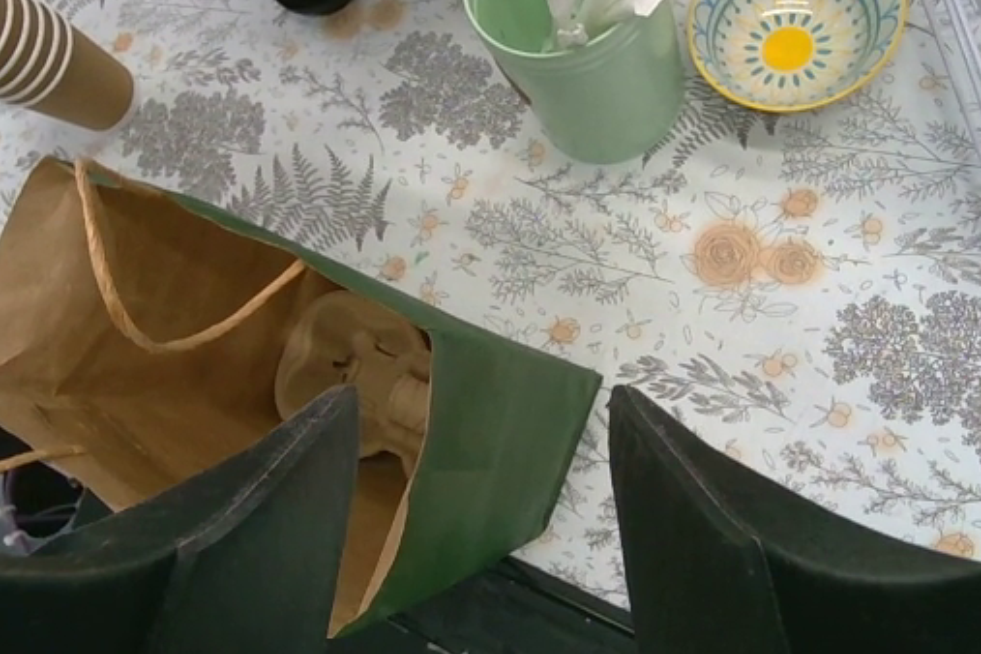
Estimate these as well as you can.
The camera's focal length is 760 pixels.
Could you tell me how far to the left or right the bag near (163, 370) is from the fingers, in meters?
left 0.182
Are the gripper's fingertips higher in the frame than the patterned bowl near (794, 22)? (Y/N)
N
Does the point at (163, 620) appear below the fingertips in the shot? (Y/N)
Y
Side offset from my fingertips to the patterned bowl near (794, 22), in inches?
right 7.9
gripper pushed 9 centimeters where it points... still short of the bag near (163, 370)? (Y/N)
Y
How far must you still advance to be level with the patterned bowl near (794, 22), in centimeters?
38.0
